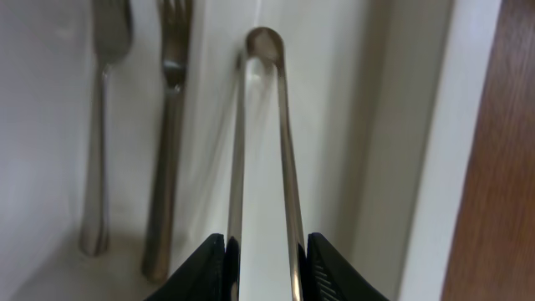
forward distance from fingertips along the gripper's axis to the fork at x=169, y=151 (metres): 0.080
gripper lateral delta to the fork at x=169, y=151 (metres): 0.061 left
